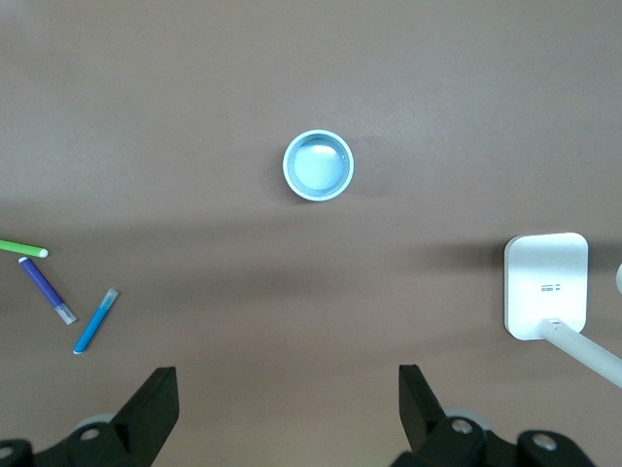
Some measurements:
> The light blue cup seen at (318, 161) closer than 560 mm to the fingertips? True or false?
true
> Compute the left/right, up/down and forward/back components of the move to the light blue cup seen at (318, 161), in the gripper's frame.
right 22 mm, up 123 mm and forward 421 mm
